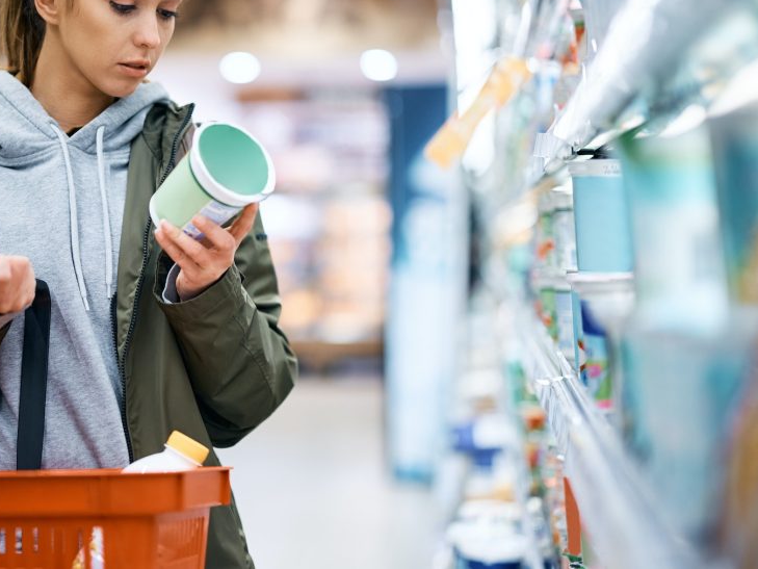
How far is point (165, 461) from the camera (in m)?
1.272
